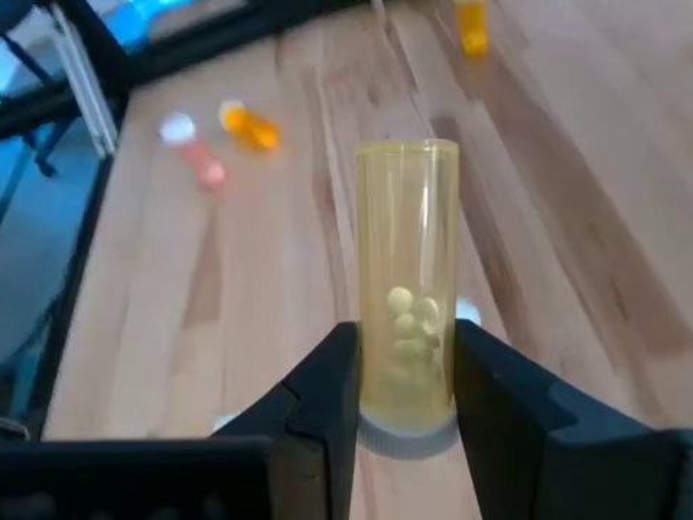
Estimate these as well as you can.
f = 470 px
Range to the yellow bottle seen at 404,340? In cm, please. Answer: 9.6 cm
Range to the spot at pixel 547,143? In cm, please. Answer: 32.5 cm
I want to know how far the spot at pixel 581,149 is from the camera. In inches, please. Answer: 12.3 in
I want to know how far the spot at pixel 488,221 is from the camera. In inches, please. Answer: 12.0 in
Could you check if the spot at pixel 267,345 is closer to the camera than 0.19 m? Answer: no
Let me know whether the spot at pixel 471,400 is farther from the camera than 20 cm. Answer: no
